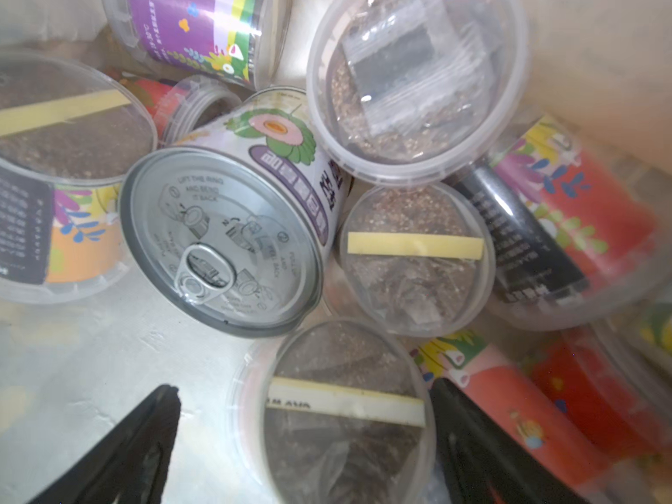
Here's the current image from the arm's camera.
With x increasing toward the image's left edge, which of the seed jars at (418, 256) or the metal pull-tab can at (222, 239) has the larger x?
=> The metal pull-tab can
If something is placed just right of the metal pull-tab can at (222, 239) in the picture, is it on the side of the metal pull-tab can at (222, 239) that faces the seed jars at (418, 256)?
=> Yes
